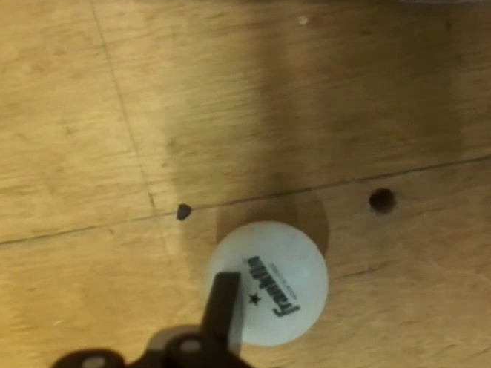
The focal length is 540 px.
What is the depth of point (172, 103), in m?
0.182
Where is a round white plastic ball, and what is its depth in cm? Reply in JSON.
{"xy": [283, 281], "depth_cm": 16.5}
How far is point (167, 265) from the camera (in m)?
0.202
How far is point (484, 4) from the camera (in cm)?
16.4
